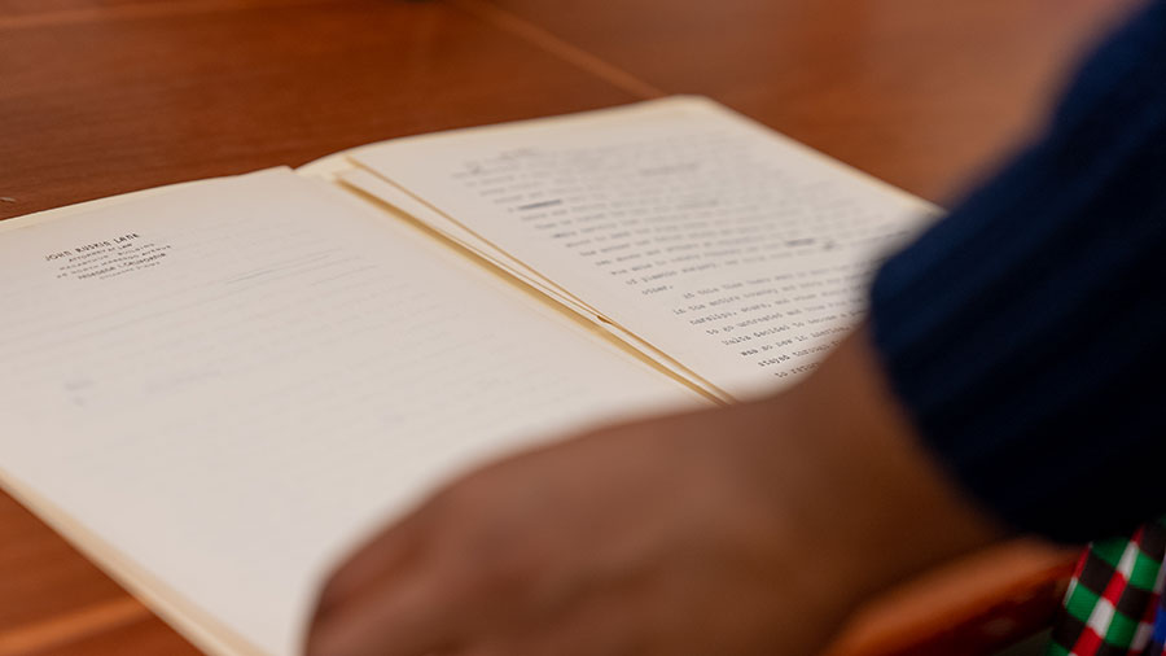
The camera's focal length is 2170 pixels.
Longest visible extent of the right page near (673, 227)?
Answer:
25.0 centimetres
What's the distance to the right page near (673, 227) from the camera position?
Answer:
102.5 centimetres
